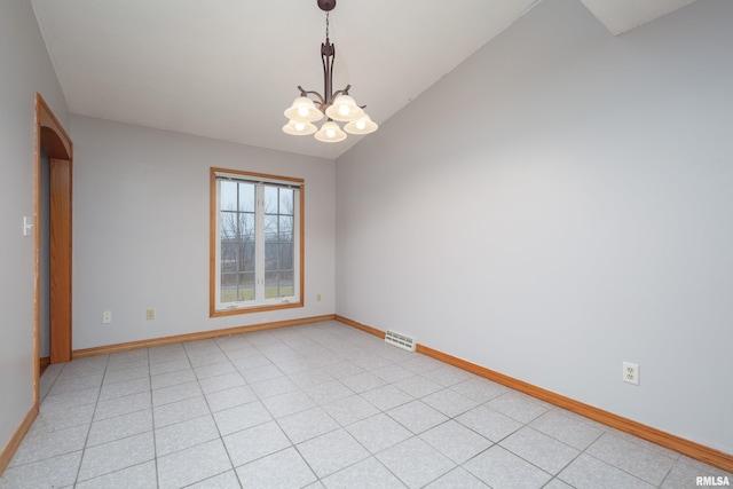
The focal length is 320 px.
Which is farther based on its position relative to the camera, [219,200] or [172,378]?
[219,200]

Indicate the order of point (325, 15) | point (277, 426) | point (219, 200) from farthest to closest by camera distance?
point (219, 200) → point (325, 15) → point (277, 426)

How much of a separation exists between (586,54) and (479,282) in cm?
182

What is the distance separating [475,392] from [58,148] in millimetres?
4033

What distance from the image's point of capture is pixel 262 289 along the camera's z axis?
430 cm

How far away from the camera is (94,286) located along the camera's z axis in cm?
322

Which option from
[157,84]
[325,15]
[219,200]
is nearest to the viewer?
[325,15]

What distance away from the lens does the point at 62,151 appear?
282cm

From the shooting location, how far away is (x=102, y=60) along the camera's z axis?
8.34ft

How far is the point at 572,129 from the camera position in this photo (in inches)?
88.4

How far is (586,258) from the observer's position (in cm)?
215

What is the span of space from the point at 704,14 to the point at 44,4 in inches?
153

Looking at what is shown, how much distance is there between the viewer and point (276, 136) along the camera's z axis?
4000 millimetres

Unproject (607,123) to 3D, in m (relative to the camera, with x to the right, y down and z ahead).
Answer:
(1.56, -0.78, 2.07)

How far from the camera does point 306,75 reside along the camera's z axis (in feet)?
9.64

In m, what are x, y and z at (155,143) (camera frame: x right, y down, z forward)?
(-2.33, -1.11, 3.54)

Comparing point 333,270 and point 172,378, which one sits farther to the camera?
point 333,270

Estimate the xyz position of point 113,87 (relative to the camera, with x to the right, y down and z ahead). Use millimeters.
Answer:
(-2249, -1398, 2852)

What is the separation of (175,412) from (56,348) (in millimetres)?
1813

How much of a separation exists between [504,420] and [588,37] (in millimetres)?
2609

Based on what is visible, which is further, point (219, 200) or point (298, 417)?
point (219, 200)

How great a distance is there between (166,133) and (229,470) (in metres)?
3.48

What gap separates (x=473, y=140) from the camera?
289cm
